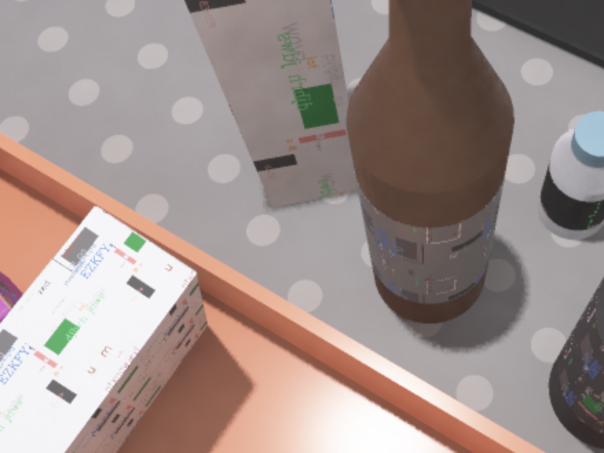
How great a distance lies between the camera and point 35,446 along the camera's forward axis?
0.346m

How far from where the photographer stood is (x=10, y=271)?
563mm

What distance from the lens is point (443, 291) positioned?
1.473 ft

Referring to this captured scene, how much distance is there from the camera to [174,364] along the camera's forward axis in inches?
19.18

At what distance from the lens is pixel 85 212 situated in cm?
54.2

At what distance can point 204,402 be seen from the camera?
501mm

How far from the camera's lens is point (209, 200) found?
0.567 metres

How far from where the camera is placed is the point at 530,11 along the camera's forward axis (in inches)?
22.87

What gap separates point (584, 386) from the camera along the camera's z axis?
1.263 feet
